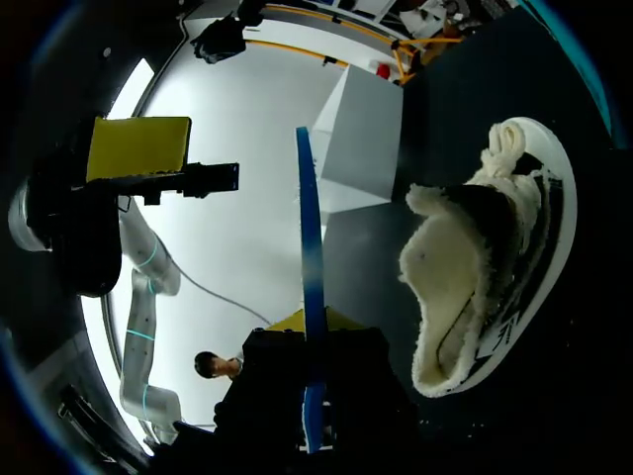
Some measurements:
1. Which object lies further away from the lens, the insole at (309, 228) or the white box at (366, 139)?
the white box
